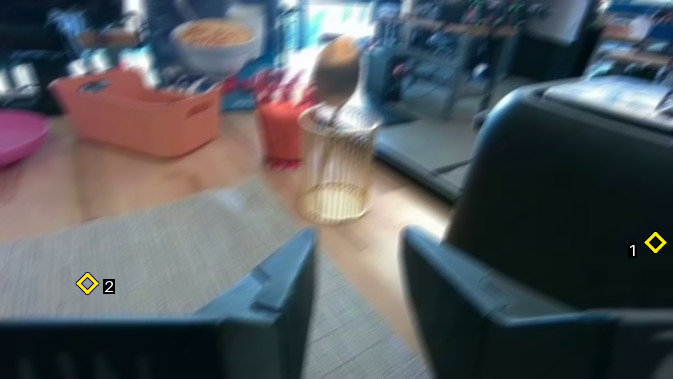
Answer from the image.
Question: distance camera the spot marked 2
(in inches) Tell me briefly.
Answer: I'd estimate 10.4 inches.

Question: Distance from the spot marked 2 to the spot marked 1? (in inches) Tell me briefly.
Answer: Just about 13.5 inches.

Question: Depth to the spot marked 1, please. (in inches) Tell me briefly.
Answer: Close to 4.7 inches.

